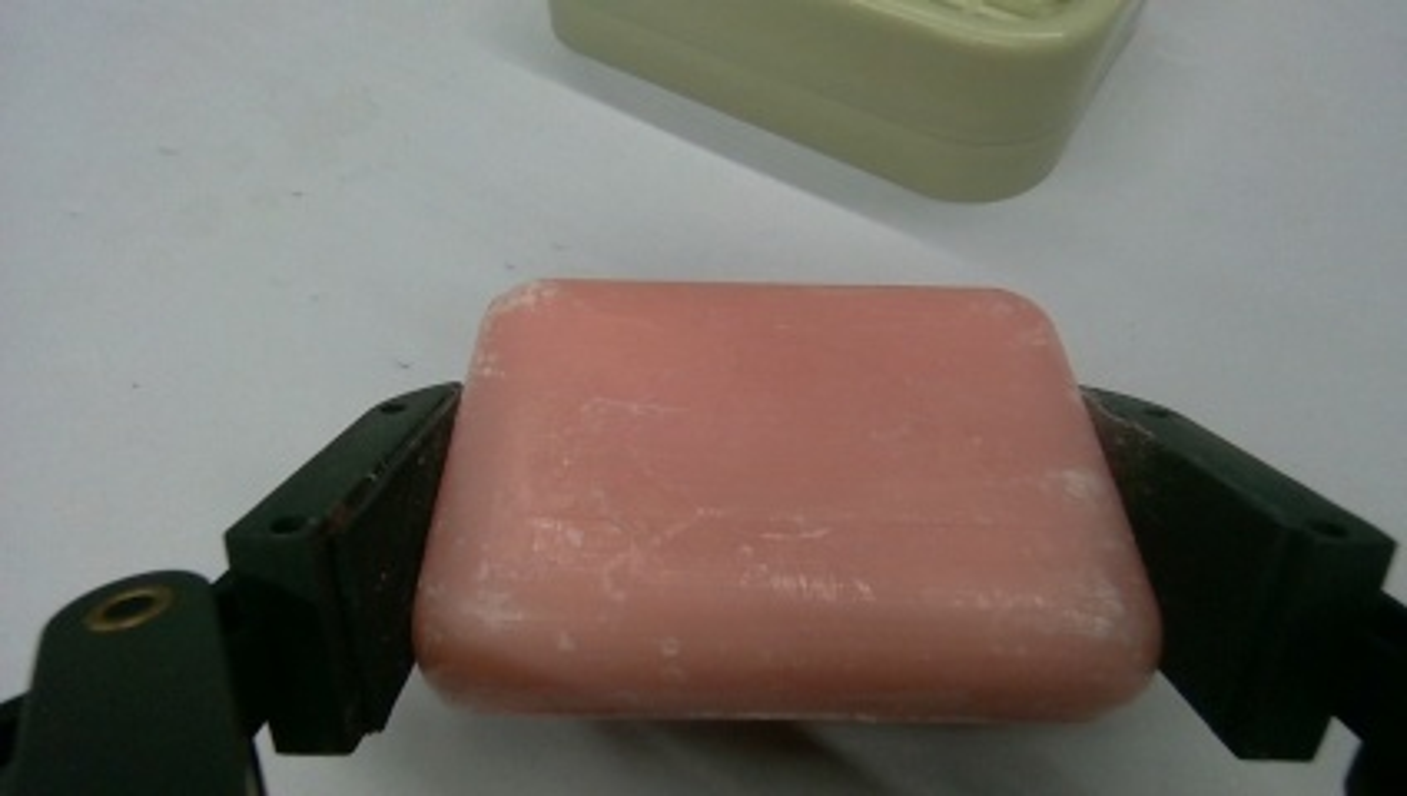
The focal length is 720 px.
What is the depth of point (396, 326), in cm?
13.5
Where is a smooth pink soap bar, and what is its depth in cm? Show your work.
Location: (778, 515)
Edge pixels: (444, 496), (1121, 505)
Span in pixels = sqrt((1121 - 444)^2 + (505 - 496)^2) = 677 px
Actual span: about 6.9 cm
Depth = focal length * actual span / span in pixels = 720 * 6.9 / 677 = 7.3 cm
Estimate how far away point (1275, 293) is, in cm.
12.8
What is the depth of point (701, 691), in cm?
6.6
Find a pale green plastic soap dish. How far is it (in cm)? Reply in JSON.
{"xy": [934, 91], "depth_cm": 12.5}
